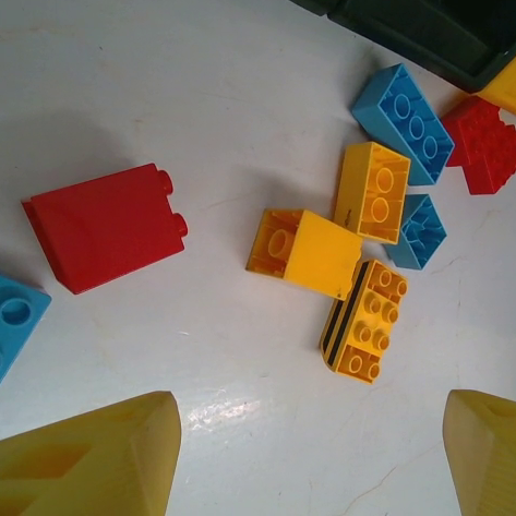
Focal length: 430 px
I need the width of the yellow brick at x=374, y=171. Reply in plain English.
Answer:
Close to 3.6 cm.
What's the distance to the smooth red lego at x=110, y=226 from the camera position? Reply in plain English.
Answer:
13.5 cm, roughly.
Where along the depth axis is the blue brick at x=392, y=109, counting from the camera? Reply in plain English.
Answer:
It's about 22.5 cm away.
